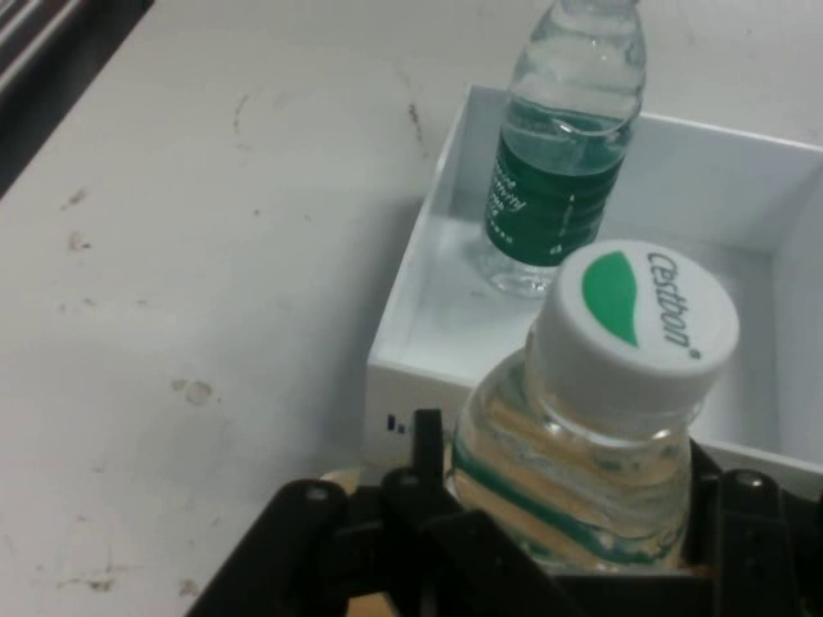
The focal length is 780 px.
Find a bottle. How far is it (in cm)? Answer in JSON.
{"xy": [575, 90], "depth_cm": 32.0}
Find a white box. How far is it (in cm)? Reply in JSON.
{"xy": [729, 198], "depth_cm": 42.6}
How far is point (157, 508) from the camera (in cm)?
33.5
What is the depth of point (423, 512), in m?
0.124
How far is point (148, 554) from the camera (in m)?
0.322
